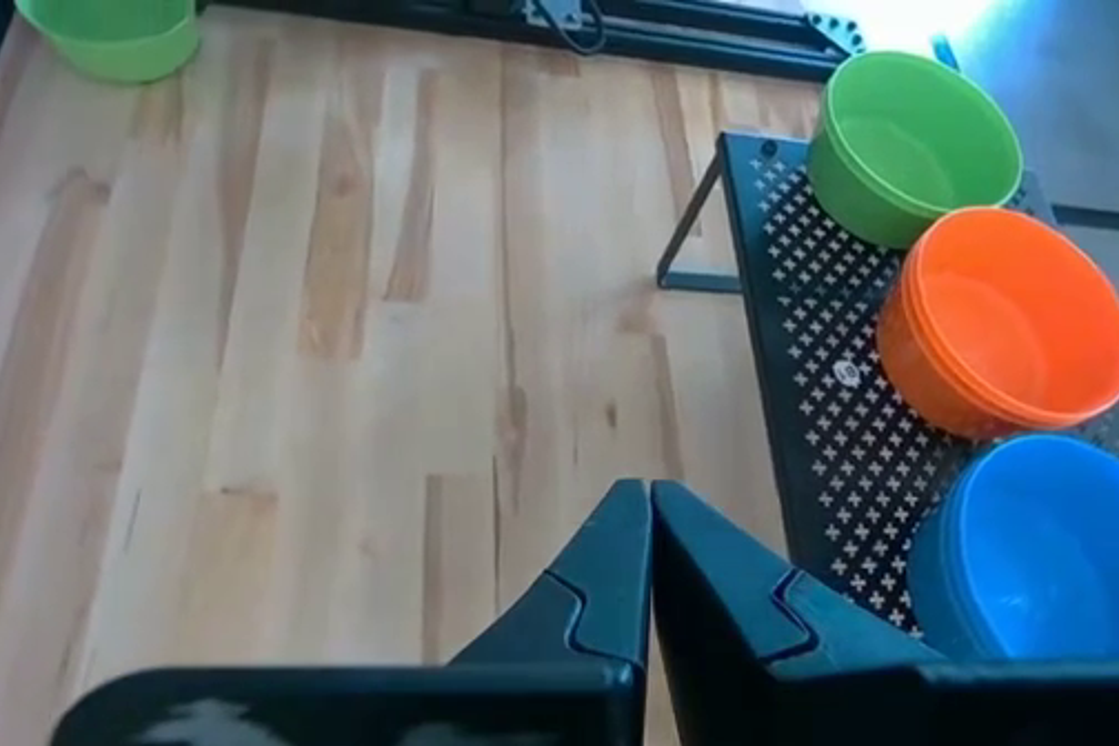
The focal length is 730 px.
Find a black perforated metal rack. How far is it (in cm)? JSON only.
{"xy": [869, 465], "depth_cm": 36.2}
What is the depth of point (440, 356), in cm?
50.5
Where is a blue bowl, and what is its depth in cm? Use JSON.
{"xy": [1075, 576], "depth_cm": 34.6}
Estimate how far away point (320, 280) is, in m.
0.509
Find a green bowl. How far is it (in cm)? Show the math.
Position in the image: (913, 156)
Opposite edges: (812, 184), (991, 100)
Span in pixels = √((991 - 812)² + (184 - 100)²) = 198 px
Real span ≈ 11.7 cm
Distance = focal length · real span / span in pixels = 730 · 11.7 / 198 = 43.1 cm
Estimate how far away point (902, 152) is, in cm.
44.1
